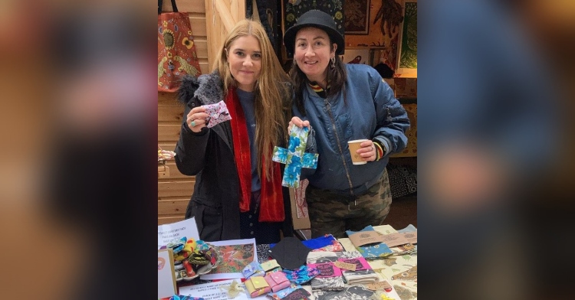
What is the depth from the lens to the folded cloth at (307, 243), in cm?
159.9
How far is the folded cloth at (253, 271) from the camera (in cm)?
132.3
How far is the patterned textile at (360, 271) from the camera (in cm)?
129.1
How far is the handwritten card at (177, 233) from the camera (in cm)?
143.4
